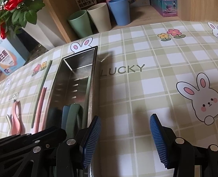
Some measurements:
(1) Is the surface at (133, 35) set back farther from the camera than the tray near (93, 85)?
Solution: Yes.
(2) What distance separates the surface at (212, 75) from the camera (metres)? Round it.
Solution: About 0.17 m.
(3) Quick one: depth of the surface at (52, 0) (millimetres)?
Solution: About 264 mm.
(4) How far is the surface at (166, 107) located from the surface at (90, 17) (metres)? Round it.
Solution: About 0.38 m.
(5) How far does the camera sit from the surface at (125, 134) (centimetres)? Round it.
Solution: About 17 cm.
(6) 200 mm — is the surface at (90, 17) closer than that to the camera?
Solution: No.
